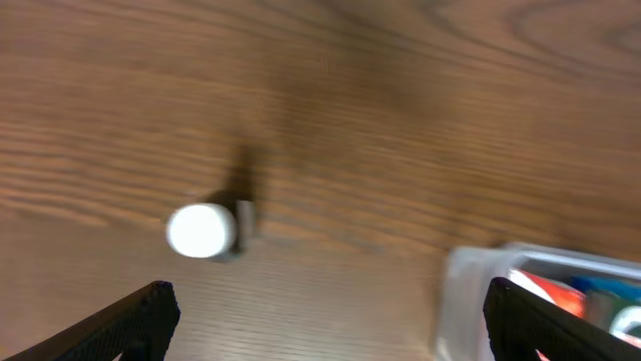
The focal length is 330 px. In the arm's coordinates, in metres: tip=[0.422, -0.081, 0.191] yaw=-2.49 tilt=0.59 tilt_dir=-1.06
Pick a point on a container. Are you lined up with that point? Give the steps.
Container: at (477, 265)
Going straight down, the gripper lands at: (299, 247)
Gap right in the picture ≈ 0.165 m
Gap up in the picture ≈ -0.016 m
Picture right, in the arm's axes = (cos(yaw), sin(yaw)) = (cos(-2.49), sin(-2.49)) = (-0.795, -0.606)
Picture up, in the arm's axes = (-sin(yaw), cos(yaw)) = (0.606, -0.795)
Move = gap right · picture right + gap up · picture up = 0.165 · (-0.795, -0.606) + (-0.016) · (0.606, -0.795) = (-0.141, -0.087) m
Goal = tip + move = (0.422, -0.081) + (-0.141, -0.087) = (0.281, -0.168) m
Distance to move = √((-0.141)² + (-0.087)²) = 0.166 m
Lined up (within 0.02 m)? 0.166 ≥ 0.02, so no
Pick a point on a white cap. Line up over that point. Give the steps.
White cap: at (201, 227)
Going straight down, the gripper lands at: (299, 247)
Gap right in the picture ≈ -0.057 m
Gap up in the picture ≈ 0.019 m
Picture right, in the arm's axes = (cos(yaw), sin(yaw)) = (cos(-2.49), sin(-2.49)) = (-0.795, -0.606)
Picture up, in the arm's axes = (-sin(yaw), cos(yaw)) = (0.606, -0.795)
Move = gap right · picture right + gap up · picture up = -0.057 · (-0.795, -0.606) + 0.019 · (0.606, -0.795) = (0.057, 0.019) m
Goal = tip + move = (0.422, -0.081) + (0.057, 0.019) = (0.479, -0.062) m
Distance to move = √(0.057² + 0.019²) = 0.060 m
Lined up before the move (within 0.02 m)? 0.060 ≥ 0.02, so no
